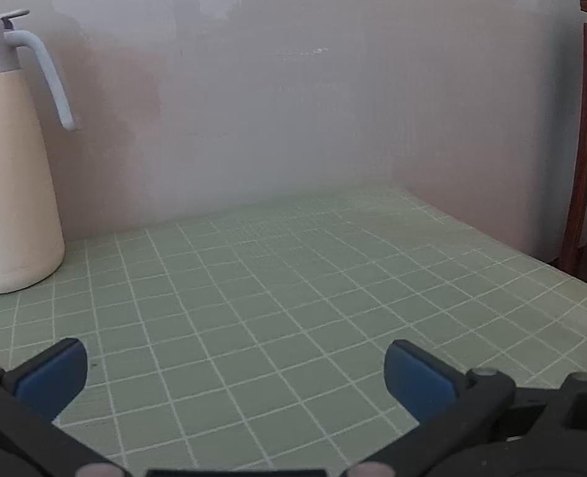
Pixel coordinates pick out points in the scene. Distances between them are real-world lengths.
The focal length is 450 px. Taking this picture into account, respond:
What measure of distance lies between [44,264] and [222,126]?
26.9cm

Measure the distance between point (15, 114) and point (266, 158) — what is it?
1.043 ft

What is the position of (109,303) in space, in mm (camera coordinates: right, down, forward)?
(-156, 56, 368)

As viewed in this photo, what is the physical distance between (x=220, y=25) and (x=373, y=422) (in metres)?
0.461

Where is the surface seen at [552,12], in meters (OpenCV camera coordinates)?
(0.543, -0.450, 0.747)

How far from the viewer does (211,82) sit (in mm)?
522

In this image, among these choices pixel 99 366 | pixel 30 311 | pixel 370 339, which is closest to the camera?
pixel 99 366

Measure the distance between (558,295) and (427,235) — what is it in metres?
0.168

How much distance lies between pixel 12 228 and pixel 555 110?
96.6cm

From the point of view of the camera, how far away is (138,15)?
1.504 feet

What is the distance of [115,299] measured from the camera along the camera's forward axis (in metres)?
0.373

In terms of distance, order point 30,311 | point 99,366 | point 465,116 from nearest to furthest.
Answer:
1. point 99,366
2. point 30,311
3. point 465,116

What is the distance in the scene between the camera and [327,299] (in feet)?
1.227

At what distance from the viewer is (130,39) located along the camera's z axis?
1.524ft

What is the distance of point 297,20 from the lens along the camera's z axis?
54.2 centimetres

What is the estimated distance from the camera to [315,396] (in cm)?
26.9

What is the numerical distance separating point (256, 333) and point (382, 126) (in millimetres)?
419

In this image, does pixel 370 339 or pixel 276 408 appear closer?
pixel 276 408

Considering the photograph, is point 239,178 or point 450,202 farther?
point 450,202

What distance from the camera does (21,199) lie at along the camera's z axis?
14.36 inches

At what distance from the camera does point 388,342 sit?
1.041ft

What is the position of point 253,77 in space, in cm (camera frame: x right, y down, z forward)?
(-4.7, -19.8, 54.2)
